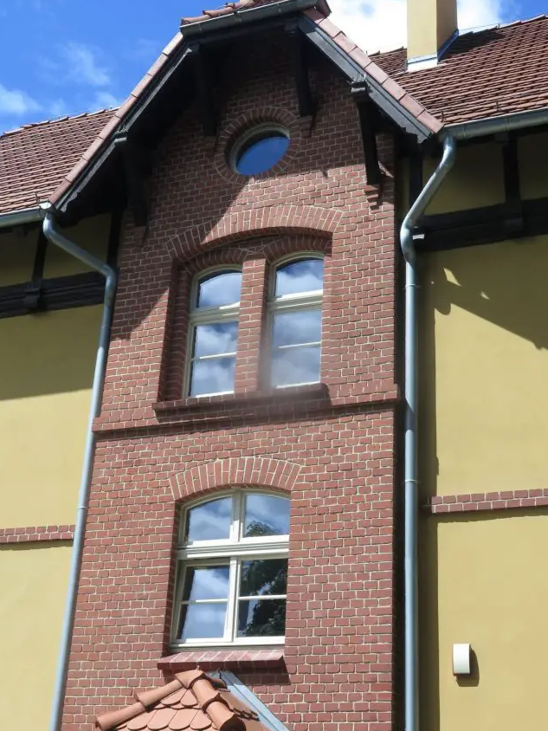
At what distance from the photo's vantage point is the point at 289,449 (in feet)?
32.4

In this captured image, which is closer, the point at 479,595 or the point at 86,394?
the point at 479,595

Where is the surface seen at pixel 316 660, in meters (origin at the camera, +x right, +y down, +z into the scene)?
(0.34, 2.39, 8.99)

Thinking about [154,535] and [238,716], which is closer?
[238,716]

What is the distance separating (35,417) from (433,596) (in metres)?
4.60

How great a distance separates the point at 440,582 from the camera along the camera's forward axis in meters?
9.09

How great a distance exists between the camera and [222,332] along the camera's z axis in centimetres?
1111

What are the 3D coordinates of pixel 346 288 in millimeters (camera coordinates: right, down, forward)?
(683, -719, 10401)

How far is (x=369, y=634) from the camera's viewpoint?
891 centimetres

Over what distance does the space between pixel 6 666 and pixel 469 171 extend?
249 inches

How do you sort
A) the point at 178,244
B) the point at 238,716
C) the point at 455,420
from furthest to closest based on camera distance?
the point at 178,244 → the point at 455,420 → the point at 238,716

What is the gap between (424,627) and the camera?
354 inches

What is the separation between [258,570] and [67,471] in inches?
91.3

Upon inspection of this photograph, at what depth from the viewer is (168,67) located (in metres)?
11.3

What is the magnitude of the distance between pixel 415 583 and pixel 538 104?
432 cm

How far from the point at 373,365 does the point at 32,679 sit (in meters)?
4.18

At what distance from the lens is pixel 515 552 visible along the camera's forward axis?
352 inches

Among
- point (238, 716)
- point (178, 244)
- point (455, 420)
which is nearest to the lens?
point (238, 716)

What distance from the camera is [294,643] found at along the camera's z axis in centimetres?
912

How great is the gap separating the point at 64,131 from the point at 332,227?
19.9ft

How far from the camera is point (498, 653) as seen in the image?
866cm

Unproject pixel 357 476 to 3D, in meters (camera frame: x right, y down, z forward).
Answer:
(0.71, 0.95, 9.51)
